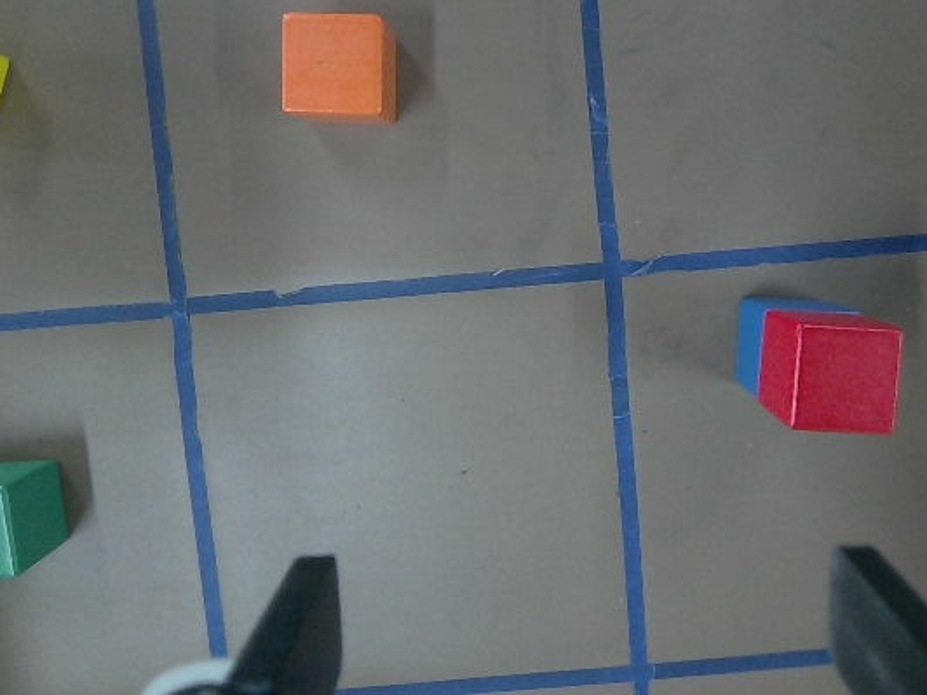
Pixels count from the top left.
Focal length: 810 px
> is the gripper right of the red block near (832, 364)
no
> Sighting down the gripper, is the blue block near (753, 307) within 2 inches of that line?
no
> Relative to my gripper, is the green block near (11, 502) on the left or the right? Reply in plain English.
I'm going with left.
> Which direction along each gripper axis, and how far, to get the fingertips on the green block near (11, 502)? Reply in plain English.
The gripper should go 10.9 inches to the left, 3.5 inches down and 9.9 inches forward.
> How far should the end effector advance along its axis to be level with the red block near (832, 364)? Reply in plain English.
Around 8.1 inches to go.
